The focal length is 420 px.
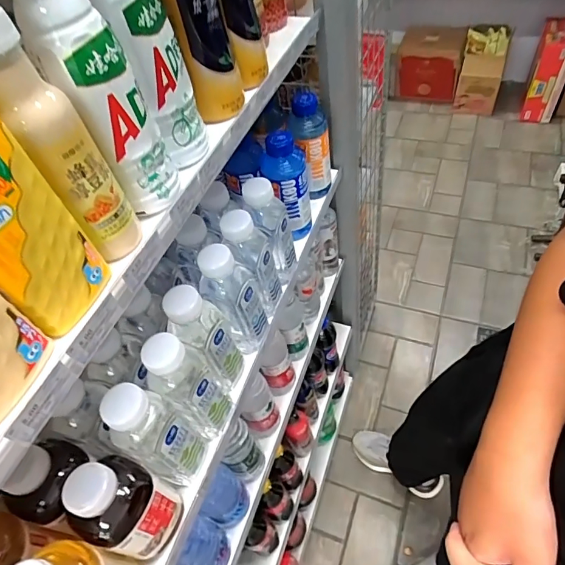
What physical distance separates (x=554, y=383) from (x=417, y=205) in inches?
75.84

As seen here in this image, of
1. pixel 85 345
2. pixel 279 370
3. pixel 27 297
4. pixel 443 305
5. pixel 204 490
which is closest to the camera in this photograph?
pixel 27 297

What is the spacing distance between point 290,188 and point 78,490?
0.447 metres

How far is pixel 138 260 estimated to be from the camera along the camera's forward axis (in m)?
0.341

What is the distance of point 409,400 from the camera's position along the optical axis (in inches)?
61.02

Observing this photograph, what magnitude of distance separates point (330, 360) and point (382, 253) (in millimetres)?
1009

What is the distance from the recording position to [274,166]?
1.996ft

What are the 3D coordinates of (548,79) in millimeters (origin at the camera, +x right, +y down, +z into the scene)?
(1489, -1139, 2284)

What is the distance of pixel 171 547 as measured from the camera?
0.464 meters

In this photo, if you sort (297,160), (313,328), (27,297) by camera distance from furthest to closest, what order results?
1. (313,328)
2. (297,160)
3. (27,297)

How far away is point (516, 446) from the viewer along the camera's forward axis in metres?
0.356

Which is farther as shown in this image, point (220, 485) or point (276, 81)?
point (220, 485)

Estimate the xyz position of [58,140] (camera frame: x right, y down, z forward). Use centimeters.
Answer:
(-14.8, -9.4, 27.6)

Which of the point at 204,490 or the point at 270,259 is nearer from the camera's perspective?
the point at 204,490

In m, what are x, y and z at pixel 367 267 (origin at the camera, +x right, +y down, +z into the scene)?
(0.302, -0.054, 1.474)

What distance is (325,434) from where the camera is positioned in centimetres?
137.8

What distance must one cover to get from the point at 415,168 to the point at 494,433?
220.3 centimetres

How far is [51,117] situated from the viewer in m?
0.272

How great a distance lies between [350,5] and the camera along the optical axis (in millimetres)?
662

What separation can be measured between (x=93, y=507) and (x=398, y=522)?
4.090 feet

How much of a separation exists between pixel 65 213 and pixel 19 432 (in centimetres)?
14.4

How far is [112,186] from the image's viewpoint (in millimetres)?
319
